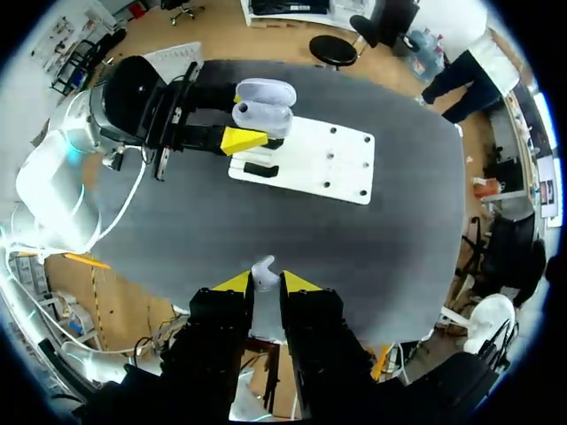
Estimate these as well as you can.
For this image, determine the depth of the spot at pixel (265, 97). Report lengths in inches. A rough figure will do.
5 inches

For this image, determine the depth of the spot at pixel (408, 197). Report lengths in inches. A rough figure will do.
14 inches

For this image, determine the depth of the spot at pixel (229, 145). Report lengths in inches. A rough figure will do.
6 inches

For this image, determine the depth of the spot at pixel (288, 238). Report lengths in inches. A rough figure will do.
14 inches

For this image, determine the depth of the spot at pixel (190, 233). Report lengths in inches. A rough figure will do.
15 inches

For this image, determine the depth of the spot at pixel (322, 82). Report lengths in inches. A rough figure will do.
15 inches

